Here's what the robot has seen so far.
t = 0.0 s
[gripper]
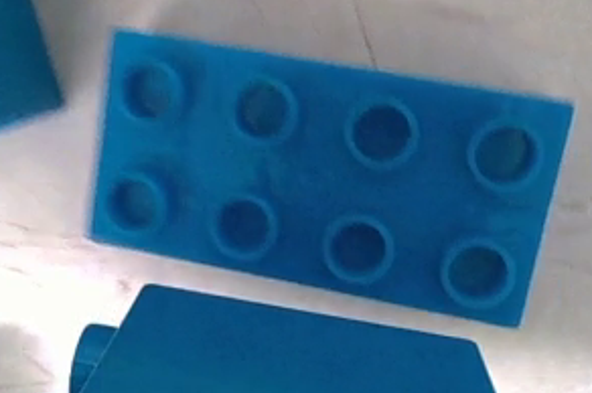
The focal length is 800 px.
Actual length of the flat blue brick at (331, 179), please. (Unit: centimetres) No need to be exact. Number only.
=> 6
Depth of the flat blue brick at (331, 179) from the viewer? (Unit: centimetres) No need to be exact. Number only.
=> 11
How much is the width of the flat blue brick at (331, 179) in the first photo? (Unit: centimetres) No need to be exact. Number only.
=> 3
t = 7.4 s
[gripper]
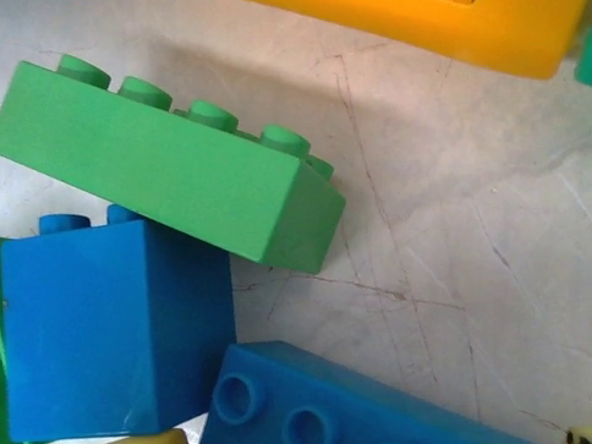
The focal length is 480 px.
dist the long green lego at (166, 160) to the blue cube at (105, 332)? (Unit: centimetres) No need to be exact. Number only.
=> 3
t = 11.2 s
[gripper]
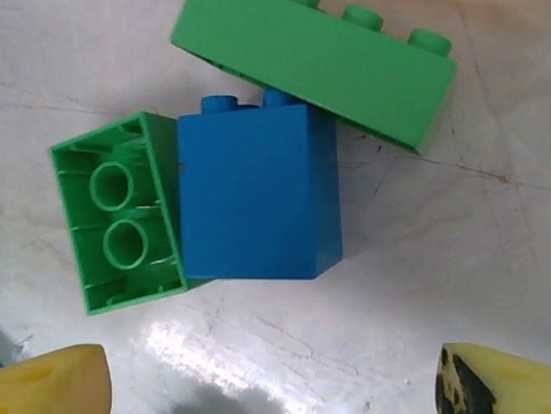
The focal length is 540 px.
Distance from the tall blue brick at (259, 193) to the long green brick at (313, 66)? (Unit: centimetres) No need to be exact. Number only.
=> 3
